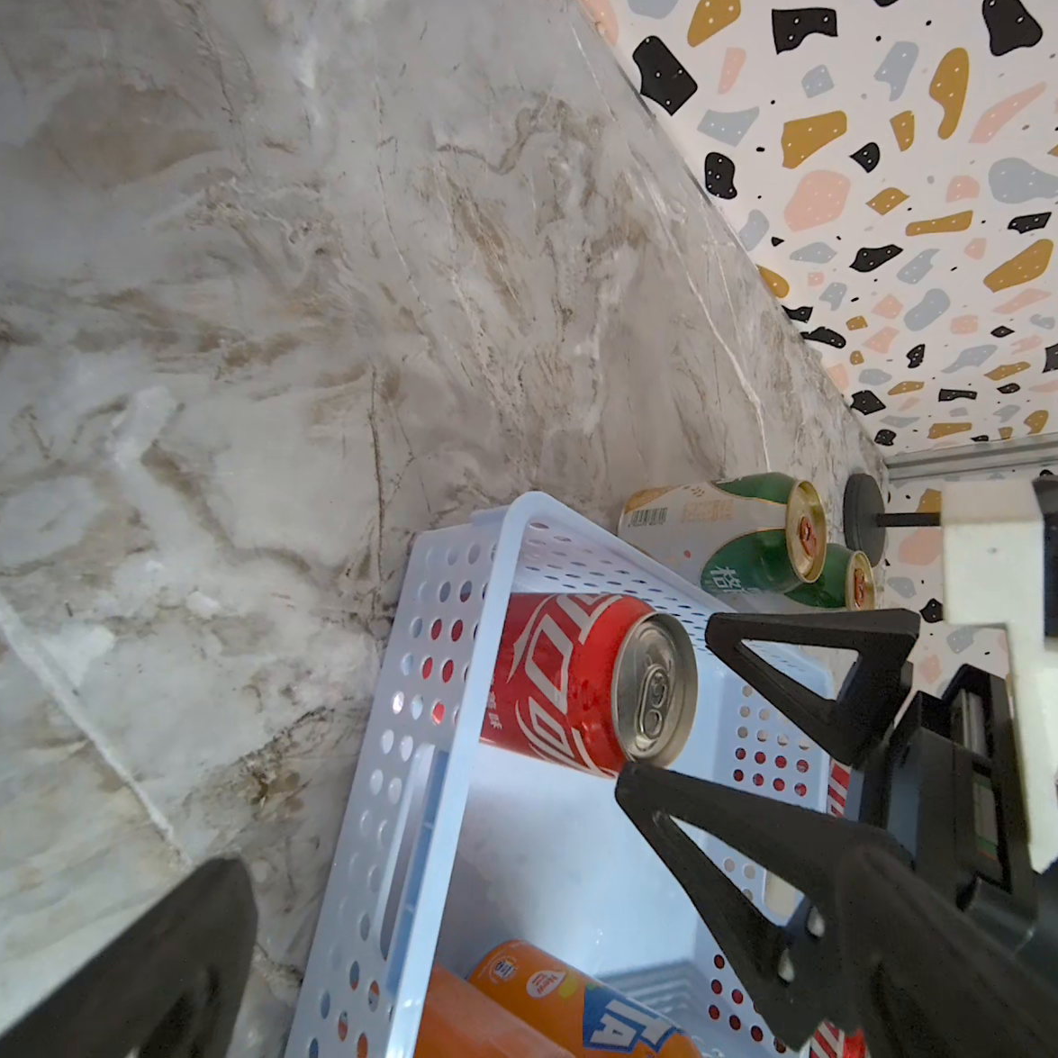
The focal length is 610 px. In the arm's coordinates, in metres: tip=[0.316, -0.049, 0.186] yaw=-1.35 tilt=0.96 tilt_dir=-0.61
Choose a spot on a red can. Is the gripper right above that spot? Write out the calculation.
Red can: pixel (592, 700)
Going straight down, the gripper lands at: (186, 737)
Offset right in the image ≈ 0.092 m
Offset up in the image ≈ 0.013 m
Image right, in the arm's axes = (cos(yaw), sin(yaw)) = (cos(-1.35), sin(-1.35)) = (0.219, -0.976)
Image up, in the arm's axes = (-sin(yaw), cos(yaw)) = (0.976, 0.219)
Move = offset right × image right + offset up × image up = 0.092 × (0.219, -0.976) + 0.013 × (0.976, 0.219) = (0.033, -0.087) m
New position = tip + move = (0.316, -0.049) + (0.033, -0.087) = (0.349, -0.136) m
Length of the move = √(0.033² + (-0.087)²) = 0.093 m
Lined up (within 0.02 m)? 0.093 ≥ 0.02, so no
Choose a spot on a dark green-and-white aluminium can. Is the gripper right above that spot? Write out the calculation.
Dark green-and-white aluminium can: pixel (736, 534)
Going straight down, the gripper lands at: (186, 737)
Offset right in the image ≈ 0.237 m
Offset up in the image ≈ 0.081 m
Image right, in the arm's axes = (cos(yaw), sin(yaw)) = (cos(-1.35), sin(-1.35)) = (0.219, -0.976)
Image up, in the arm's axes = (-sin(yaw), cos(yaw)) = (0.976, 0.219)
Move = offset right × image right + offset up × image up = 0.237 × (0.219, -0.976) + 0.081 × (0.976, 0.219) = (0.131, -0.214) m
New position = tip + move = (0.316, -0.049) + (0.131, -0.214) = (0.447, -0.263) m
Length of the move = √(0.131² + (-0.214)²) = 0.251 m
Lined up (within 0.02 m)? 0.251 ≥ 0.02, so no
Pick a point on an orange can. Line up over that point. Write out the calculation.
Orange can: pixel (556, 999)
Going straight down, the gripper lands at: (186, 737)
Offset right in the image ≈ 0.135 m
Offset up in the image ≈ -0.113 m
Image right, in the arm's axes = (cos(yaw), sin(yaw)) = (cos(-1.35), sin(-1.35)) = (0.219, -0.976)
Image up, in the arm's axes = (-sin(yaw), cos(yaw)) = (0.976, 0.219)
Move = offset right × image right + offset up × image up = 0.135 × (0.219, -0.976) + (-0.113) × (0.976, 0.219) = (-0.081, -0.157) m
New position = tip + move = (0.316, -0.049) + (-0.081, -0.157) = (0.235, -0.206) m
Length of the move = √((-0.081)² + (-0.157)²) = 0.177 m
Lined up before the move (within 0.02 m)? 0.177 ≥ 0.02, so no
